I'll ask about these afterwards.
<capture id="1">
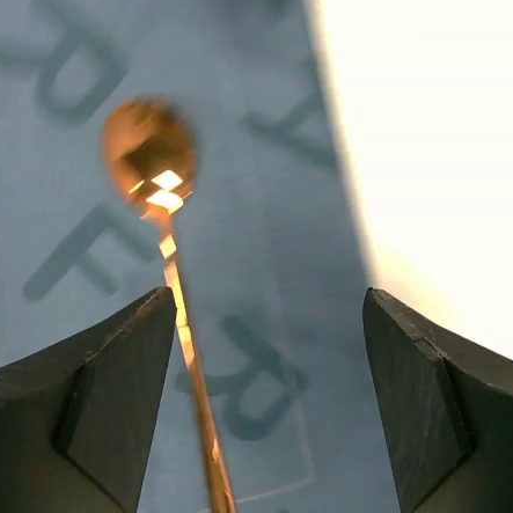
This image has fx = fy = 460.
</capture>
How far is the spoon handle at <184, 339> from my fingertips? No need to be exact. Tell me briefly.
9 cm.
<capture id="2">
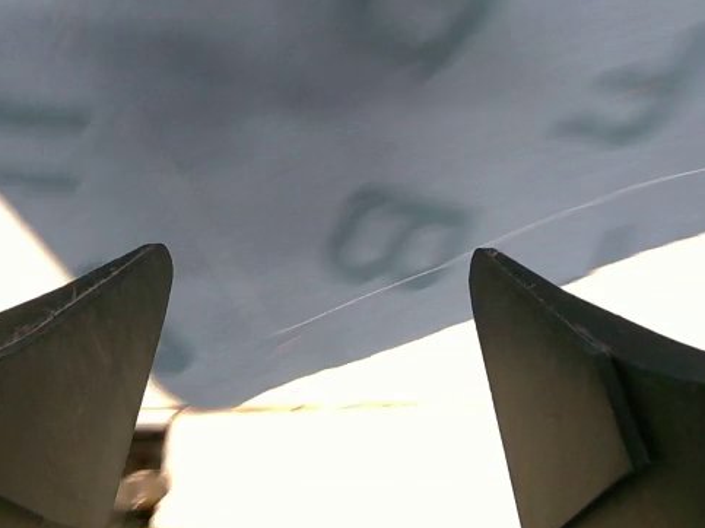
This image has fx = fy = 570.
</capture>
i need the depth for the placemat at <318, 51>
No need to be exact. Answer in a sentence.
I'd estimate 17 cm.
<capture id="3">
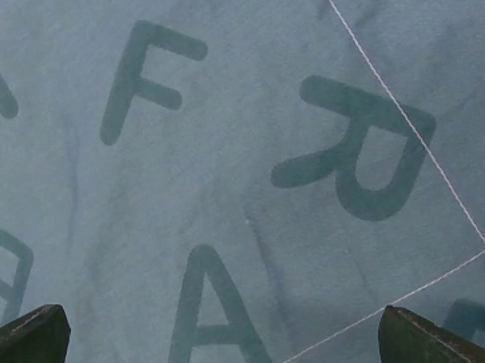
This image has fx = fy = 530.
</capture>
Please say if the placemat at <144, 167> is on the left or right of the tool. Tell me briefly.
Left, I think.
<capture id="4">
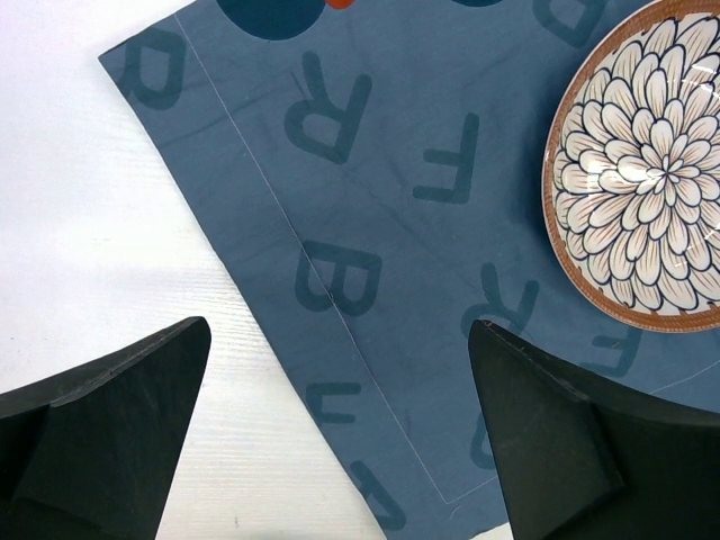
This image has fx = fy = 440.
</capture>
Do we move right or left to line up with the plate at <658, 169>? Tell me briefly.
Going by the photo, right.
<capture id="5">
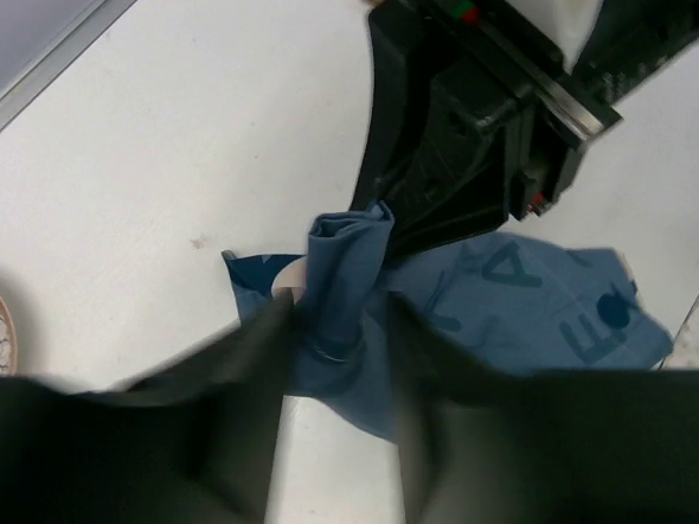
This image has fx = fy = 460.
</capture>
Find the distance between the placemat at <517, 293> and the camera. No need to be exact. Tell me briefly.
Looks like 42 cm.
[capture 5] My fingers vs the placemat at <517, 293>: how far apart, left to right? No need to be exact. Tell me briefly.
Just about 15 cm to the right.
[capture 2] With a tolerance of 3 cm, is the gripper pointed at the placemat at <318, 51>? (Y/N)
Y
